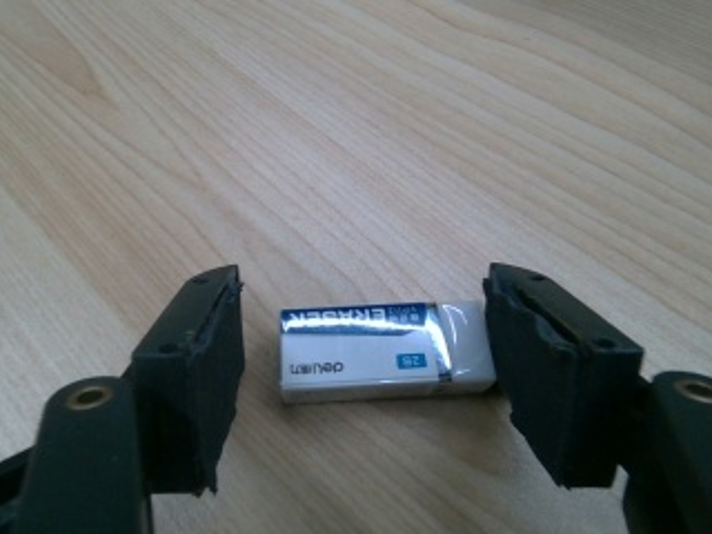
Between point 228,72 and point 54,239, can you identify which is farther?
point 228,72

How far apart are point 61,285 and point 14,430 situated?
34 millimetres

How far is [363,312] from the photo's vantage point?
0.102 m

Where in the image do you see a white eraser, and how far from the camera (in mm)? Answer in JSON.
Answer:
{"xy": [388, 352], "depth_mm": 101}

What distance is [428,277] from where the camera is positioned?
120mm

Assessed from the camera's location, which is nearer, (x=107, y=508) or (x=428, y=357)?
(x=107, y=508)

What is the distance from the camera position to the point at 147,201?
12.7 cm

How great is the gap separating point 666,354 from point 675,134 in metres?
0.074

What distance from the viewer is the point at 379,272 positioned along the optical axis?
4.72 inches

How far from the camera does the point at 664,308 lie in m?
0.120

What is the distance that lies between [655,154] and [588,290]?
0.055 m

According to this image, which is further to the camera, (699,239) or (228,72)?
(228,72)

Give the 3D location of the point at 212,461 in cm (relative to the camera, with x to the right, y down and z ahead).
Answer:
(-2.1, 2.8, 6.9)

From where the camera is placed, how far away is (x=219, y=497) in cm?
9.2

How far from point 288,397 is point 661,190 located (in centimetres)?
11.7

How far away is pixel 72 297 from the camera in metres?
0.111

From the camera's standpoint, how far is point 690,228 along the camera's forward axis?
132 millimetres

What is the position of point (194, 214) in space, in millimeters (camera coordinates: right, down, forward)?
(-43, -14, 125)
